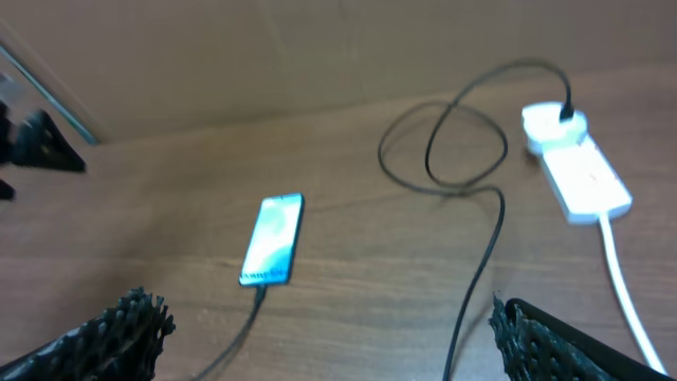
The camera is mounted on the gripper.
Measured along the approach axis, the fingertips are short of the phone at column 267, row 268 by 0.32 metres.
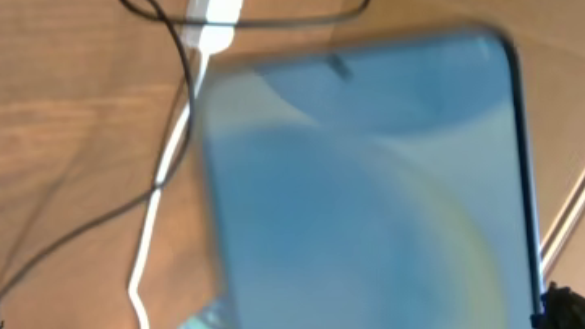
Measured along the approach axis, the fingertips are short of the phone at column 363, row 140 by 0.04 metres.
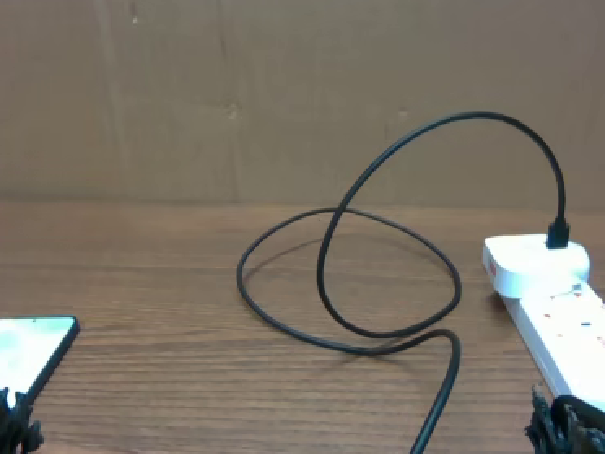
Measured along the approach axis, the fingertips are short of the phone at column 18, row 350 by 0.25 metres.
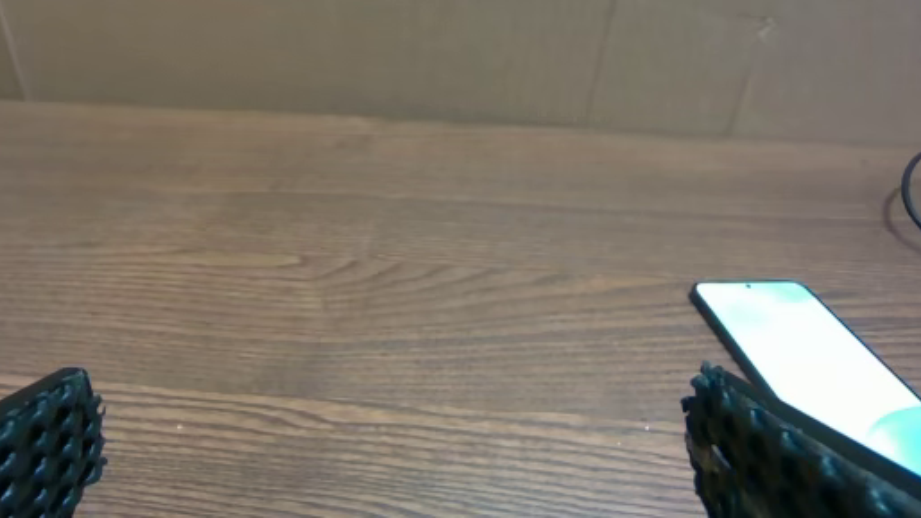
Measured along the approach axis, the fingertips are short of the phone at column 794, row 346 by 0.19 metres.
